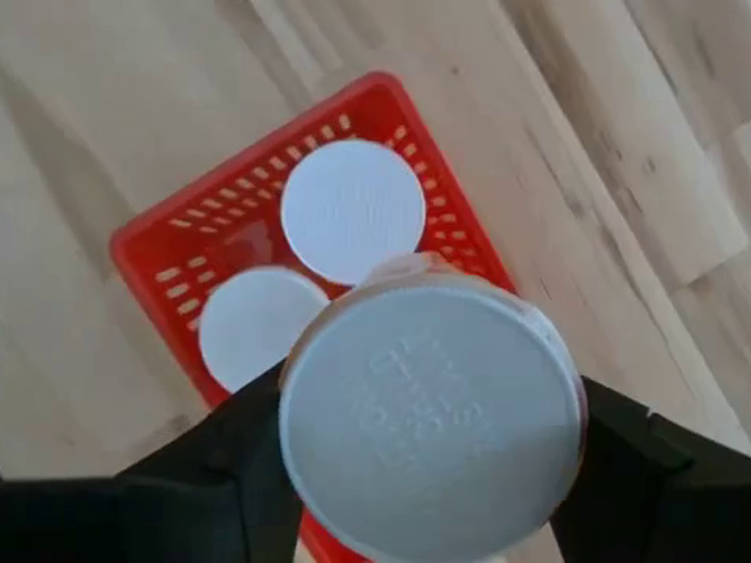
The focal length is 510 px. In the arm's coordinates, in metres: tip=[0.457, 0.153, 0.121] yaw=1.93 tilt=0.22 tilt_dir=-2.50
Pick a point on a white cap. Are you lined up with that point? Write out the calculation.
White cap: pixel (427, 423)
Spot straight below the gripper: (422, 369)
Gap right in the picture: about -0.001 m
Gap up in the picture: about 0.004 m
Picture right, in the arm's axes = (cos(yaw), sin(yaw)) = (cos(1.93), sin(1.93)) = (-0.352, 0.936)
Picture up, in the arm's axes = (-sin(yaw), cos(yaw)) = (-0.936, -0.352)
Move = gap right * picture right + gap up * picture up = -0.001 * (-0.352, 0.936) + 0.004 * (-0.936, -0.352) = (-0.003, -0.002) m
Goal = tip + move = (0.457, 0.153) + (-0.003, -0.002) = (0.454, 0.151) m
Distance to move = sqrt((-0.003)^2 + (-0.002)^2) = 0.004 m
Lined up (within 0.02 m)? 0.004 < 0.02, so yes
